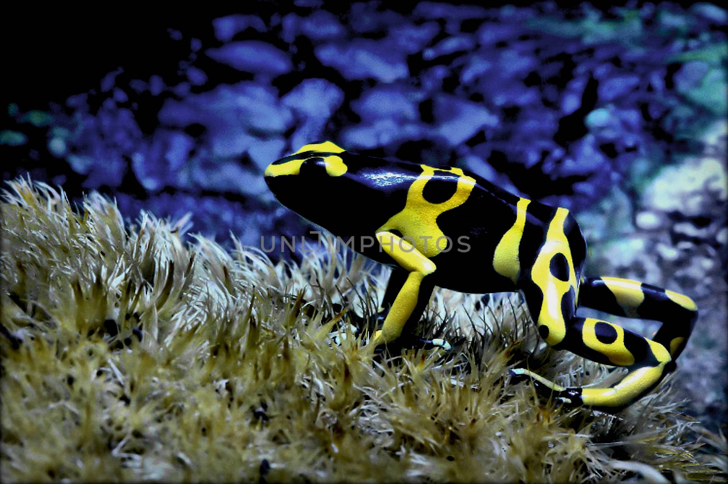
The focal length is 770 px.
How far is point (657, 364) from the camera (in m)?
0.065
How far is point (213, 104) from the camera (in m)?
0.093
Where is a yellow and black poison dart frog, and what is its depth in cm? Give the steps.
Position in the image: (483, 258)
Endpoints: (274, 162), (679, 354)
Apparent span = √((679 - 274)² + (354 - 162)²) = 448 px
Real span ≈ 3.9 cm
Distance = focal length × real span / apparent span = 770 × 3.9 / 448 = 6.7 cm
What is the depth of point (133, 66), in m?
0.088
